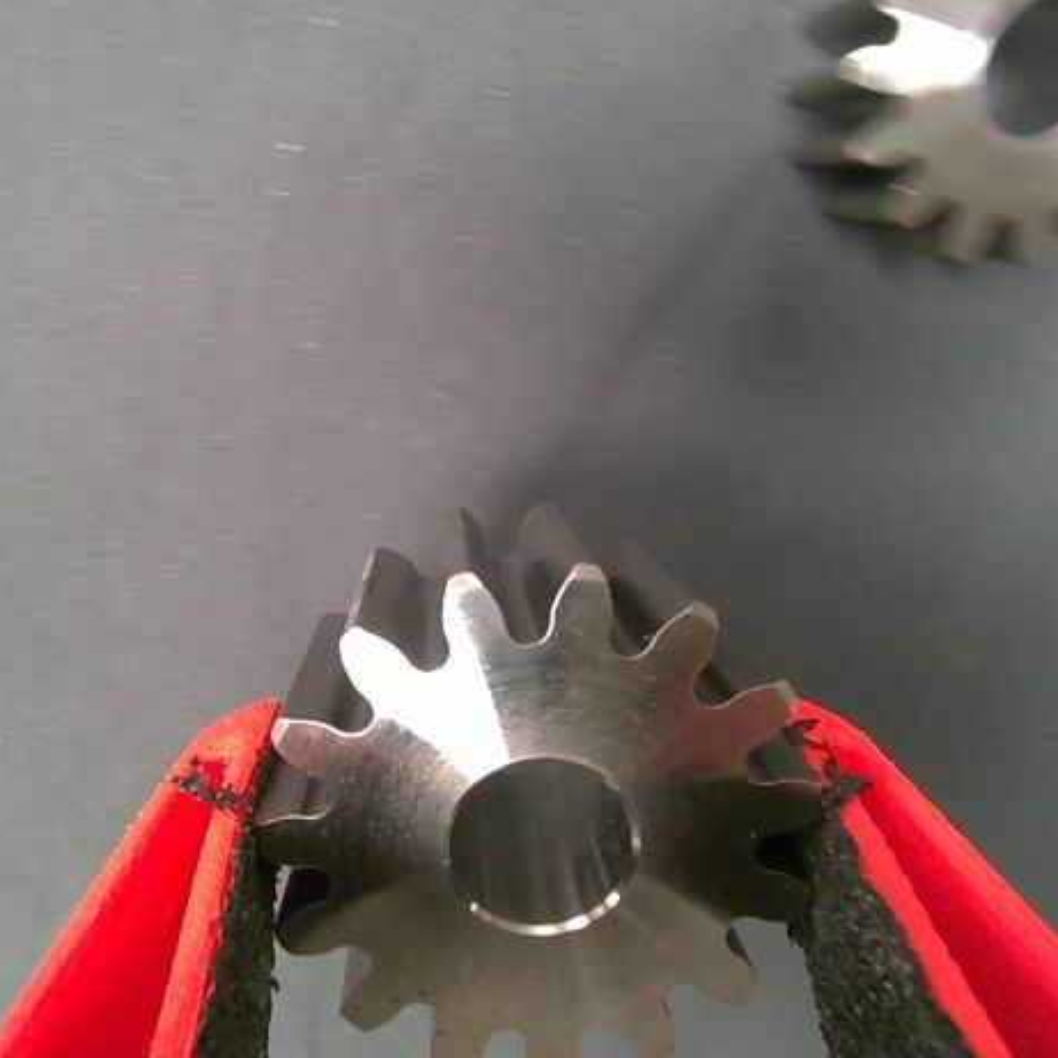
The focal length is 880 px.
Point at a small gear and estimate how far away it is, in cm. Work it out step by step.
Position in the image: (524, 822)
Edges: (271, 783), (818, 783)
Apparent size = 818 − 271 = 547 px
Actual size ≈ 4.9 cm
Distance = focal length × actual size ÷ apparent size = 880 × 4.9 ÷ 547 = 7.9 cm
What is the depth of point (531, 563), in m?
0.09
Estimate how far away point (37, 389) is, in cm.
14.3
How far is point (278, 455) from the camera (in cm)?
14.8
